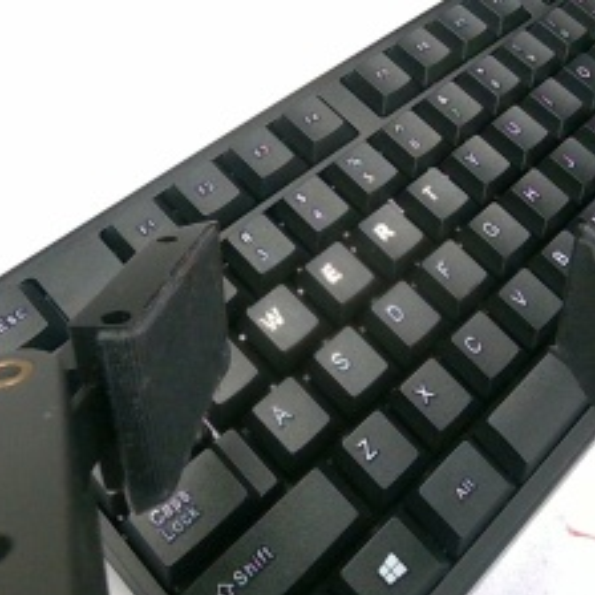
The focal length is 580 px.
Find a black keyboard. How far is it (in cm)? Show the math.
Location: (532, 123)
Opposite edges: (354, 58), (594, 438)
Span in pixels = √((594 - 354)² + (438 - 58)²) = 449 px
Actual span ≈ 12.8 cm
Depth = focal length · actual span / span in pixels = 580 · 12.8 / 449 = 16.5 cm
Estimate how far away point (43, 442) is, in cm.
6.3
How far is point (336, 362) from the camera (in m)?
0.136
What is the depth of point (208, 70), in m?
0.195
